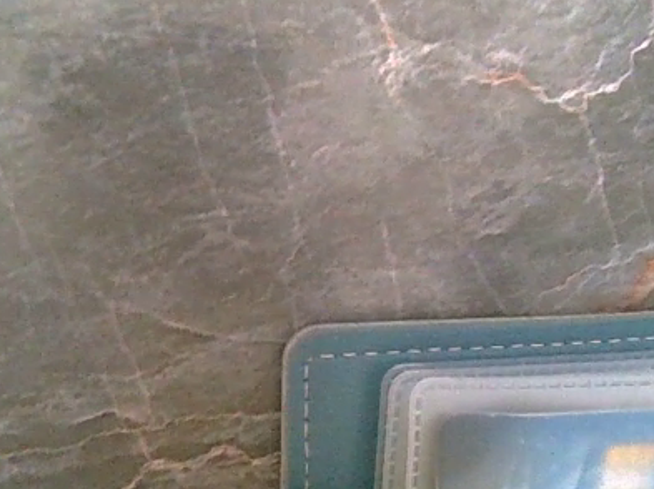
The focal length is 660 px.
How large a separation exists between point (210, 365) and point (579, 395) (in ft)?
0.164

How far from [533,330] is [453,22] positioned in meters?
0.044

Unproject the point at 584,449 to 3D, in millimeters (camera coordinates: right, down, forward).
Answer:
(35, 28, 90)

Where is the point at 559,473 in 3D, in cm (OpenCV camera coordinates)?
(3.2, 3.1, 8.9)

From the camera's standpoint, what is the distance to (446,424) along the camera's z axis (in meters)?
0.088

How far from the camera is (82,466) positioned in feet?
0.277

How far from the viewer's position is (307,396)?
89 millimetres

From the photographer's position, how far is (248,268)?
0.085m

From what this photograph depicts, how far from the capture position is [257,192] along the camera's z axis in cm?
8.3

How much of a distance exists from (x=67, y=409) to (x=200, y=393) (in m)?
0.017

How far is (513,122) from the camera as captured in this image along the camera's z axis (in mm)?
90

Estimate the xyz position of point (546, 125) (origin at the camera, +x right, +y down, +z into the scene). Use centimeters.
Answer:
(3.0, -1.6, 9.1)

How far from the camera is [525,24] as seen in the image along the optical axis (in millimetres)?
88

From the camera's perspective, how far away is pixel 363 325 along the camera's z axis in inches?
3.53

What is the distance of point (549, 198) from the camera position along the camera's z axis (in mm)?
93
